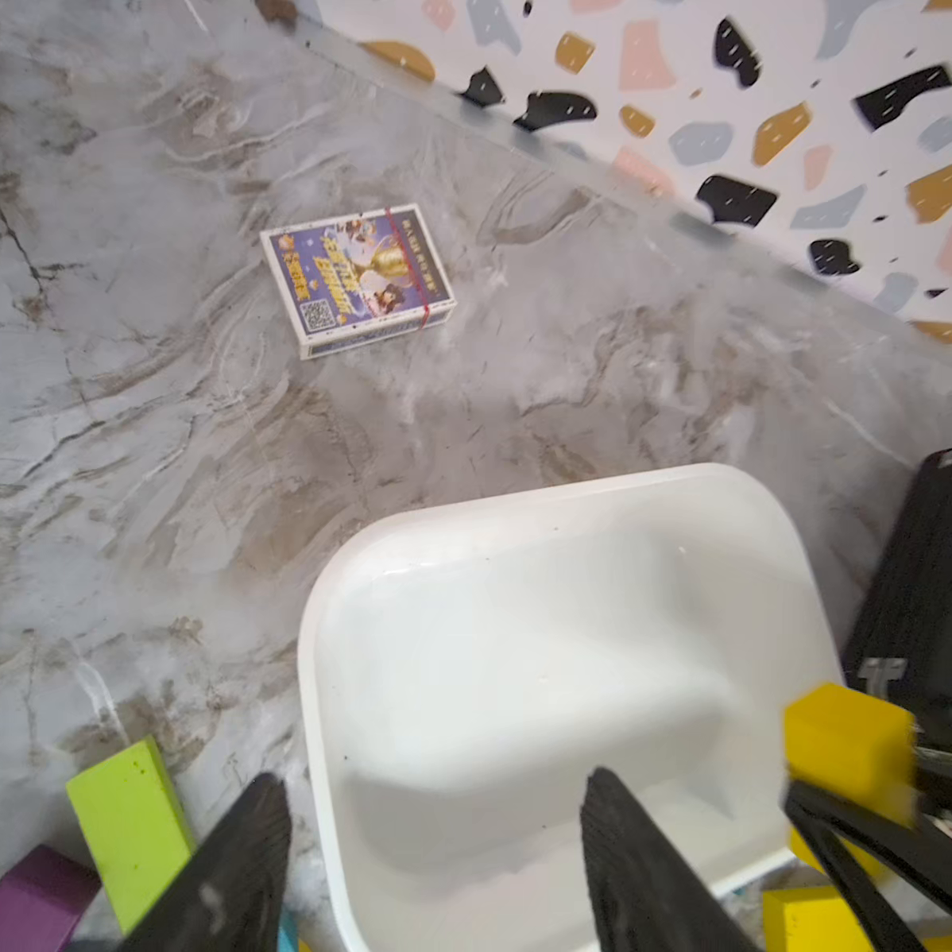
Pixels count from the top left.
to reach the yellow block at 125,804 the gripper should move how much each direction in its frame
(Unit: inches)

4.6 inches to the left, 3.9 inches down, 2.7 inches forward

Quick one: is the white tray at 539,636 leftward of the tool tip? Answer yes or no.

no

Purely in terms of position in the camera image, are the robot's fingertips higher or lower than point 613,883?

higher

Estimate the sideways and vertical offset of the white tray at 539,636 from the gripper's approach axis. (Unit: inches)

2.0 inches to the right, 3.7 inches down

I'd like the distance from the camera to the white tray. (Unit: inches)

approximately 10.7 inches

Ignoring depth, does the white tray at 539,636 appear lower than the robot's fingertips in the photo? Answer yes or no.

no

